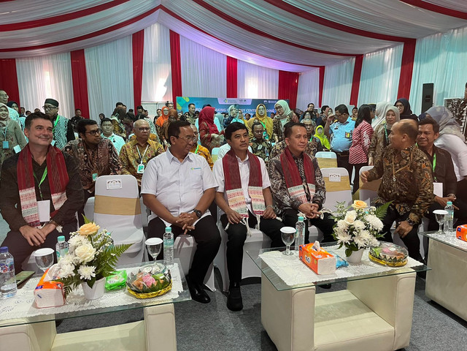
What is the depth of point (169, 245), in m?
2.098
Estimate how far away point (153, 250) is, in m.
1.947
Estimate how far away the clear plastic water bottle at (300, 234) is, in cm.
223.8
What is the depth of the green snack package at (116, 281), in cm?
169.7
